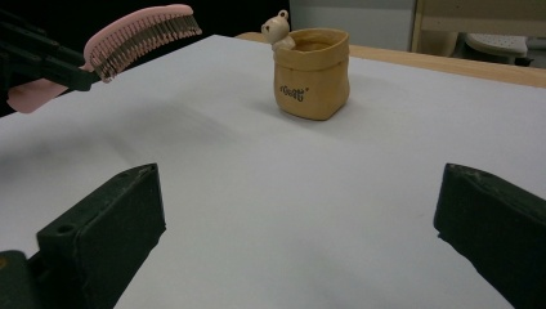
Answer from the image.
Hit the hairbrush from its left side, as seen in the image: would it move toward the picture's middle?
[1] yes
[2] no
1
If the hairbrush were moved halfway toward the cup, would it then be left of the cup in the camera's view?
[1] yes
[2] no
1
